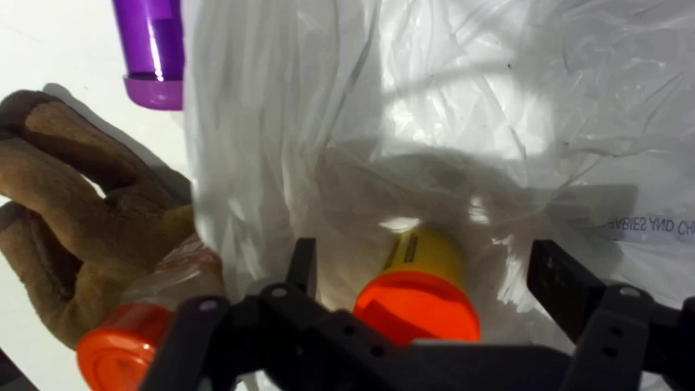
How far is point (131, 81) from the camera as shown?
15.7cm

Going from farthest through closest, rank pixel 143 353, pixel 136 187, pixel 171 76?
pixel 136 187 > pixel 171 76 > pixel 143 353

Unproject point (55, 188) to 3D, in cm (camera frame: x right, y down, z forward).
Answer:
(-13.7, -0.5, 18.6)

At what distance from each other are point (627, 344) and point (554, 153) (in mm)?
96

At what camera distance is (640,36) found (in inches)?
5.66

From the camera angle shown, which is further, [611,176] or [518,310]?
[518,310]

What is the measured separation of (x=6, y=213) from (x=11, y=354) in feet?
0.726

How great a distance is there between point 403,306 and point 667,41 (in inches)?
5.29

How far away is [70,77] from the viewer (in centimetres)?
21.7

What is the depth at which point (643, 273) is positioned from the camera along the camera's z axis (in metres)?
0.172

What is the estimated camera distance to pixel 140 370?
12.6 centimetres

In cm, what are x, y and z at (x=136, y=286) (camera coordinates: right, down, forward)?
(-8.0, 3.3, 14.9)

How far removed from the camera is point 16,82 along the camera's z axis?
0.228 m

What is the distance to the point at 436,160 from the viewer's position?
178mm

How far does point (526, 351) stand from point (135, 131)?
0.217 m

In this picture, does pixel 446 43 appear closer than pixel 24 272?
Yes

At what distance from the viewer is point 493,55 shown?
0.514 feet
